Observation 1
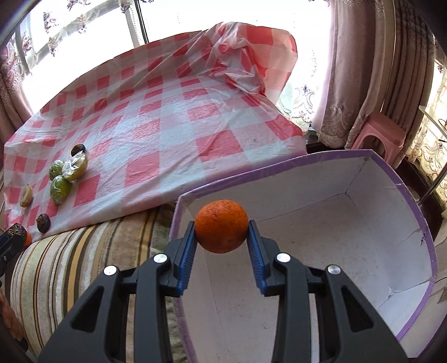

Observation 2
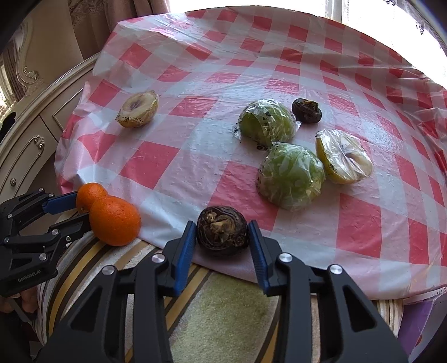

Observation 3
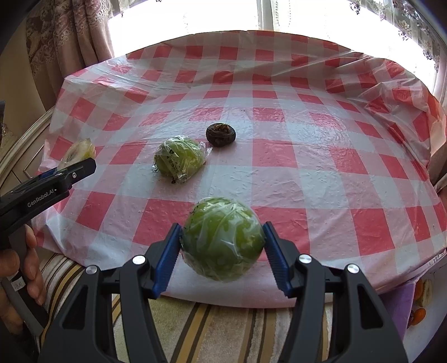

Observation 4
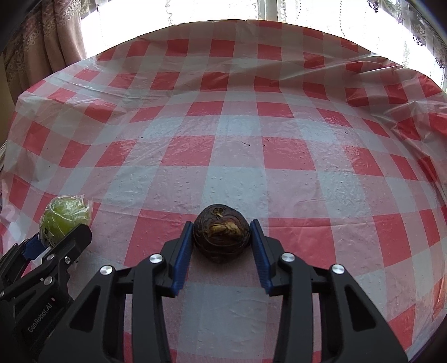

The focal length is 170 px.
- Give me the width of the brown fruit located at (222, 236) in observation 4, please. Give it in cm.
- It measures about 3.9 cm.
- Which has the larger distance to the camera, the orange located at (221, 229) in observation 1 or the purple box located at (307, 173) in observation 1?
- The purple box is further away.
